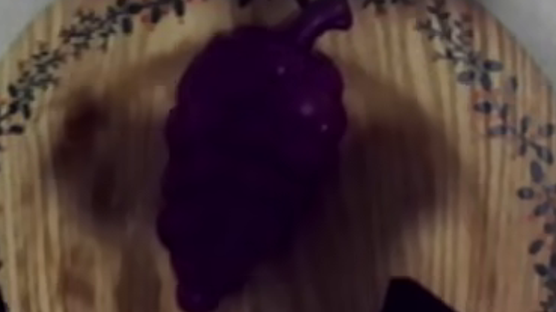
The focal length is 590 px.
is the grapes @ (252, 168) closer than 50 cm to the camera
Return JSON. -> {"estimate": true}
Distance between the board @ (449, 192) and the spot at pixel (247, 220) please
(in cm) Return JSON. -> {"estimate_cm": 8.4}
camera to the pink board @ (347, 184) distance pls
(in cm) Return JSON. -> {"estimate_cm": null}
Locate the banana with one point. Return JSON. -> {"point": null}
